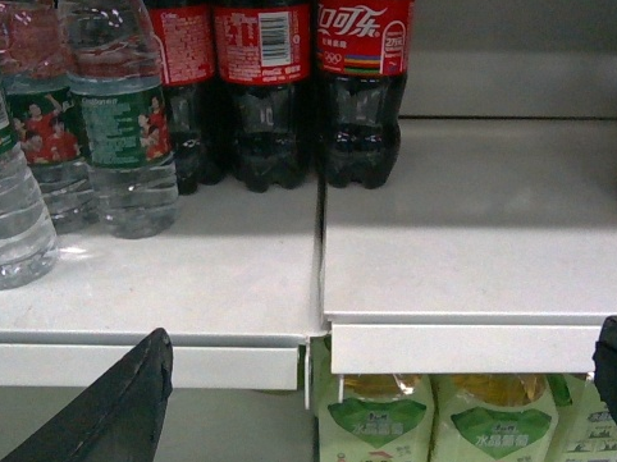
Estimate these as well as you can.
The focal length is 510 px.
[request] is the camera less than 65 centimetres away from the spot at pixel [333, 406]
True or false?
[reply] True.
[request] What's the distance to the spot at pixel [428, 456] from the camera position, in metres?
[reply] Roughly 0.447 metres.
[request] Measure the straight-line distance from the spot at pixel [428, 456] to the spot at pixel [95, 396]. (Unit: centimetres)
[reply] Roughly 42.7 centimetres.
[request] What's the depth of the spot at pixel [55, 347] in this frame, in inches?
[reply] Roughly 12.5 inches.
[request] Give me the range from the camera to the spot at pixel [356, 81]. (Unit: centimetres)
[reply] Roughly 40.6 centimetres.
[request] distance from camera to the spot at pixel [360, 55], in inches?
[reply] Roughly 15.5 inches.
